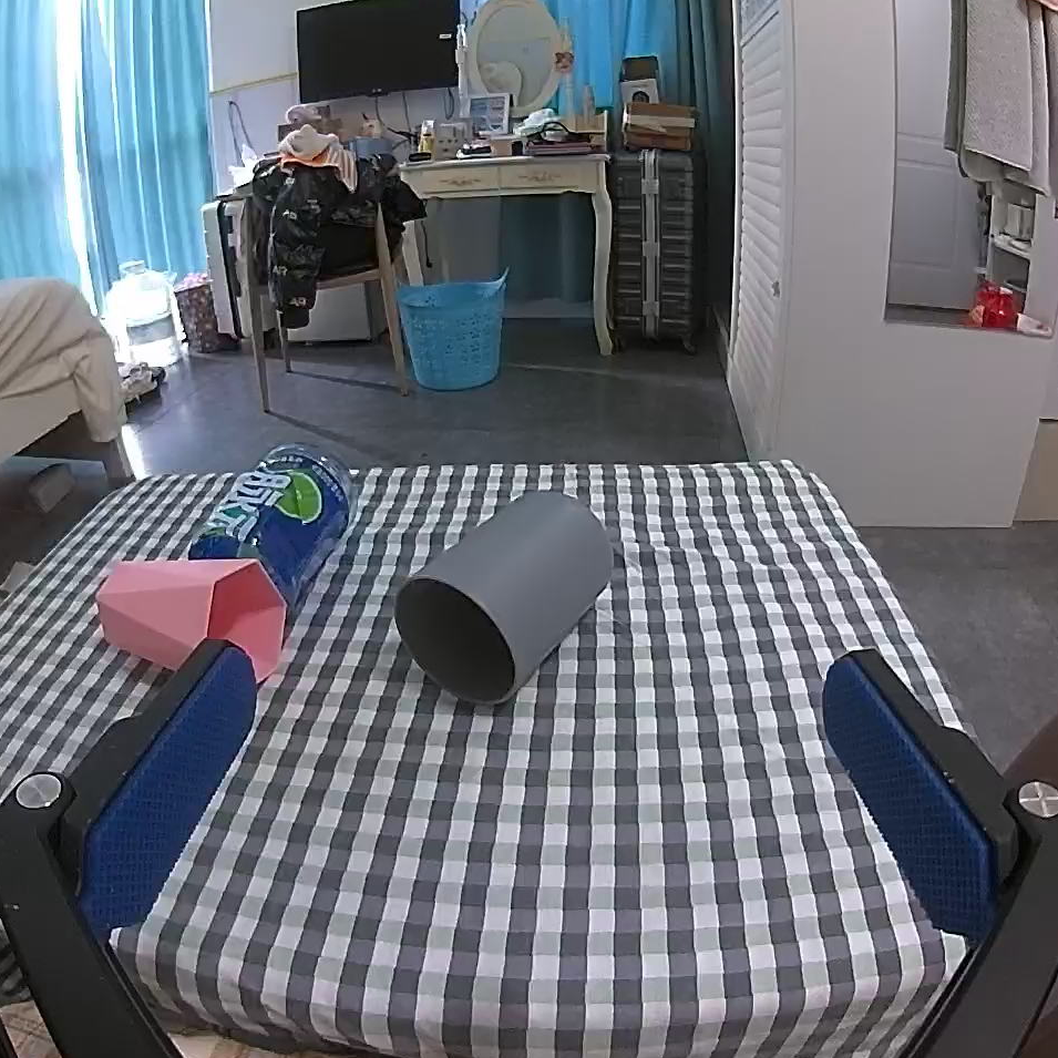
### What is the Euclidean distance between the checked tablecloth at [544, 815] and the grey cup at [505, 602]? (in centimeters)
9.3

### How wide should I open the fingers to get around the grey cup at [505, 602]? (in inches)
2.7

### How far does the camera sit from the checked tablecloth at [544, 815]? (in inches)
9.8

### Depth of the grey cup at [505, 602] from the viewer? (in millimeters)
290

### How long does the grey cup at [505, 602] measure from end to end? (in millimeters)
118

